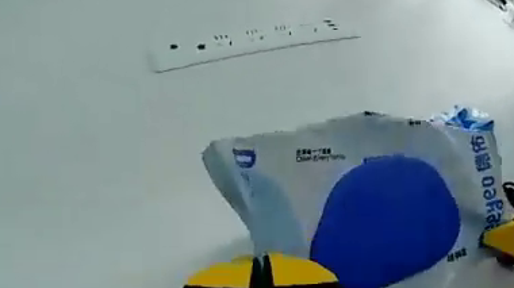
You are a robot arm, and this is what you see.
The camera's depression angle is 57 deg.
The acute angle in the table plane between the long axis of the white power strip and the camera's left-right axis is 21 deg.
